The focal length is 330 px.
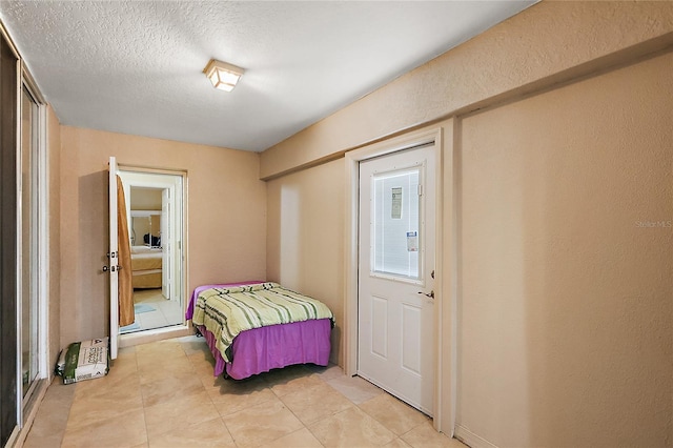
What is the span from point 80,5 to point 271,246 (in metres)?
3.21

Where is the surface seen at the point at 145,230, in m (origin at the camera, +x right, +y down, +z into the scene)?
(-4.76, 0.17, 8.20)

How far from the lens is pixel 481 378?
197 centimetres

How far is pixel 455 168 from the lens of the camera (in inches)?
81.7

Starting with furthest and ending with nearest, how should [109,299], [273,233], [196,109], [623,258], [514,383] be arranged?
[273,233]
[109,299]
[196,109]
[514,383]
[623,258]

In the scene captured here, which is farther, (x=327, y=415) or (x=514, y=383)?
(x=327, y=415)

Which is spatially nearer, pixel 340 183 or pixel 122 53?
pixel 122 53

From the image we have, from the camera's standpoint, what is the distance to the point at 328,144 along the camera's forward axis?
3.14m

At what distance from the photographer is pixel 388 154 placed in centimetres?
267

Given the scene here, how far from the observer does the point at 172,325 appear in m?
4.27

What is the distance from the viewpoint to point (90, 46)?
1924 mm

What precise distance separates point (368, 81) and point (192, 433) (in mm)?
2679

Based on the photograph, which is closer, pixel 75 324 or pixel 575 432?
pixel 575 432

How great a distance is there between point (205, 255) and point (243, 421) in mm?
2328

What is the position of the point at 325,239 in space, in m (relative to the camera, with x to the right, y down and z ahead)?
(-0.11, 0.16, 3.40)

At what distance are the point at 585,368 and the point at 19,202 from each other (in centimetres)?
325

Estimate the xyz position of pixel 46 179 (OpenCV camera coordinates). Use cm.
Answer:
(-241, -37, 273)

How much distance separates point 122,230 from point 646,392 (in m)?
4.28

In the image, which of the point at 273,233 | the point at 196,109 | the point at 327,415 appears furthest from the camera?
the point at 273,233

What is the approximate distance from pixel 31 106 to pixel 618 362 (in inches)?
160

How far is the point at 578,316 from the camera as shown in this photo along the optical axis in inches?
61.5

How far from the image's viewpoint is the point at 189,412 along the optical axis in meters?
2.38

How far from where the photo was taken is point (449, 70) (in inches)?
79.0
